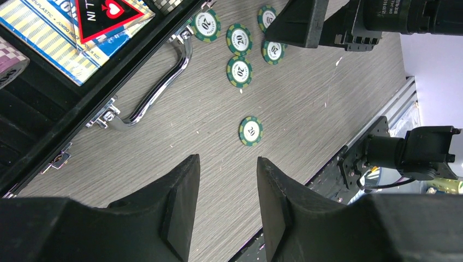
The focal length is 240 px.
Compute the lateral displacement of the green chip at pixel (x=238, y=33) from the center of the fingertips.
right by 13 mm
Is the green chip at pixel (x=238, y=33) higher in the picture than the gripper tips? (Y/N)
Y
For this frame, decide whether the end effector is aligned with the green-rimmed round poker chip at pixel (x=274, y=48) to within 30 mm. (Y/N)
N
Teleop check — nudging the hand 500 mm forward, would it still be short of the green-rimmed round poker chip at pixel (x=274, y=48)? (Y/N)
N
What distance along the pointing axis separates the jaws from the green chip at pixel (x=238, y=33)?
203 mm
